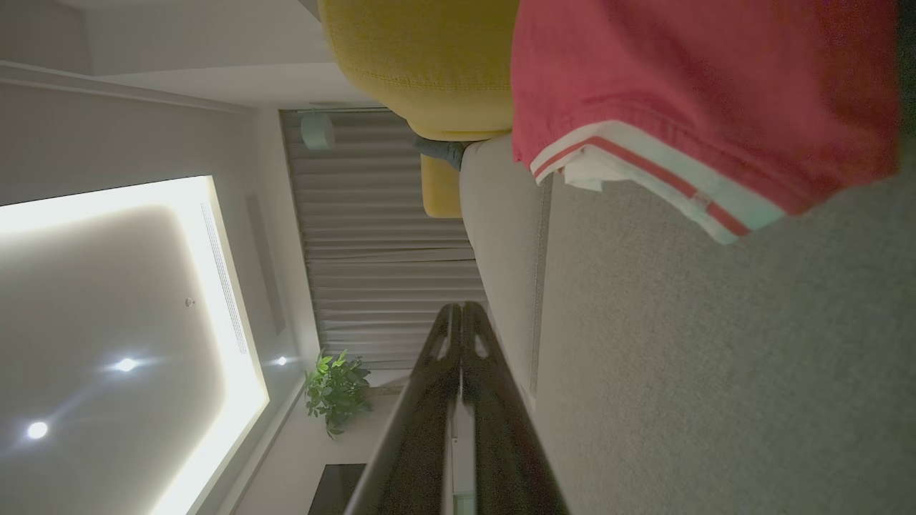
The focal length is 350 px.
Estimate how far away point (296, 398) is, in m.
3.95
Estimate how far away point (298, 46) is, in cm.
155.5
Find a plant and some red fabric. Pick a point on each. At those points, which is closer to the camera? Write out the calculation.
Plant: pixel (335, 383), depth ≈ 345.3 cm
Red fabric: pixel (755, 81), depth ≈ 9.1 cm
Depths: 9.1 < 345.3
Closer to the camera: red fabric
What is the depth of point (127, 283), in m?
2.14
